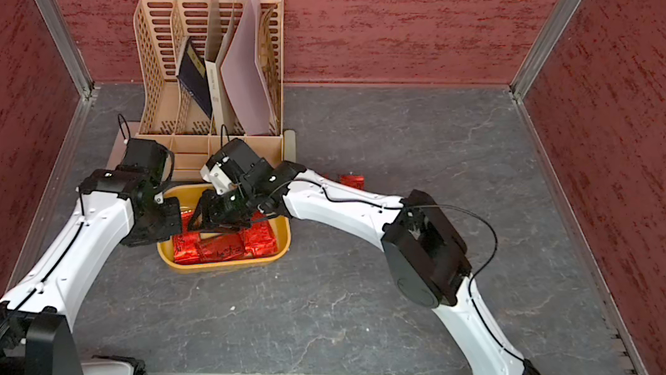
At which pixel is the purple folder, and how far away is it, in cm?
(244, 71), 96.5 cm
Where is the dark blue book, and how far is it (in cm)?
(192, 72), 101.5 cm
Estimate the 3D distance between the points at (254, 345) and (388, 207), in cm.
41.7
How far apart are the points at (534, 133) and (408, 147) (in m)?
0.370
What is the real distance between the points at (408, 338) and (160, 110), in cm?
77.0
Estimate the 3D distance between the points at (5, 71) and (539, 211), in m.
1.171
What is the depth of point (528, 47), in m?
1.176
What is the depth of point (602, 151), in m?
0.959
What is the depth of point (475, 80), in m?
1.267
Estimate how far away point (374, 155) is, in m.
1.091
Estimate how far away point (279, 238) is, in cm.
91.1
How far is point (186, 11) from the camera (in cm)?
106.5
